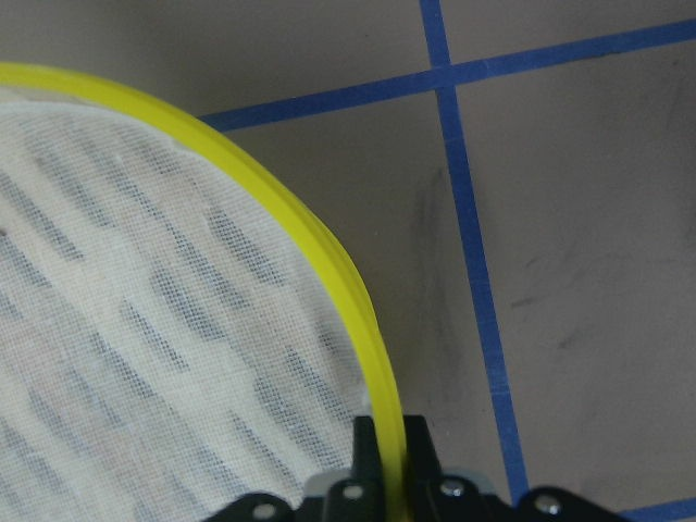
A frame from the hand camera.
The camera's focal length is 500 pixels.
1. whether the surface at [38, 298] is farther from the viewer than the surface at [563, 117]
No
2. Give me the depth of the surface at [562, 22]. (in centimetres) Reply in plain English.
25.0cm or so.
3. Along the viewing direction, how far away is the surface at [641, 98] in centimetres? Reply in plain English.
About 25.0cm from the camera.
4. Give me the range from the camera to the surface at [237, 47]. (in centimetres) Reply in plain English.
About 25.1cm.
